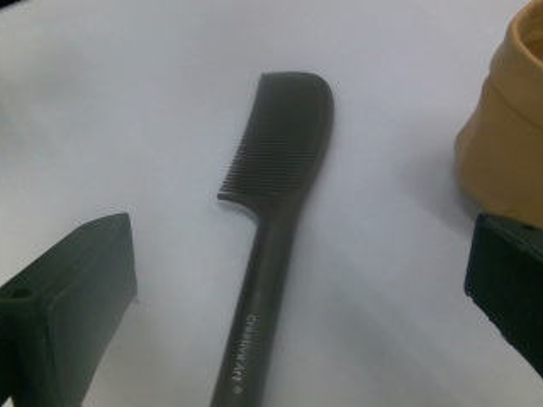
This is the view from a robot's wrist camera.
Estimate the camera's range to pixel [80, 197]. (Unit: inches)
8.6 in
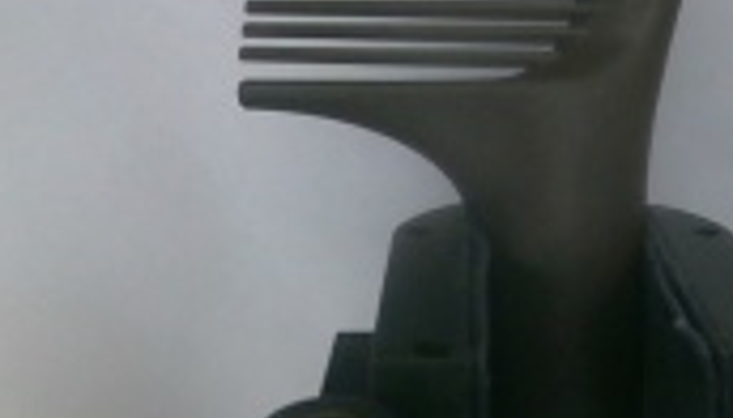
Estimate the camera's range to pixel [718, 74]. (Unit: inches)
6.2 in
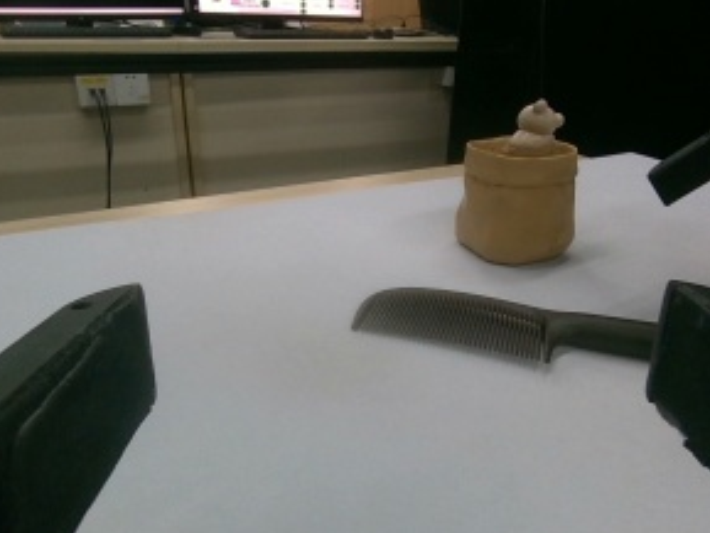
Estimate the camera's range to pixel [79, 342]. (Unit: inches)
2.8 in
